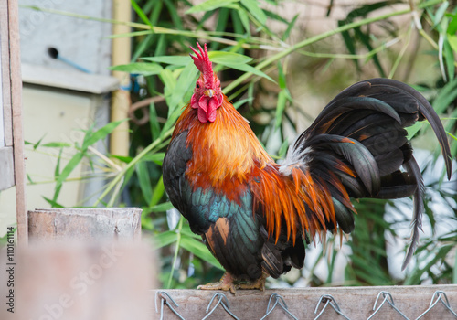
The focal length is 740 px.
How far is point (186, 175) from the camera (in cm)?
114.0
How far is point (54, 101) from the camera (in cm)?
160.3
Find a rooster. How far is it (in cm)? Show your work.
Position in the image: (297, 186)
Edge pixels: (174, 205), (445, 133)
Apparent size = sqrt((445 - 174)**2 + (205 - 133)**2) = 280 px
Real size ~ 42.6 cm
Distance from the camera = focal length * real size / apparent size = 740 * 42.6 / 280 = 112.6 cm
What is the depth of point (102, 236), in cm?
79.0
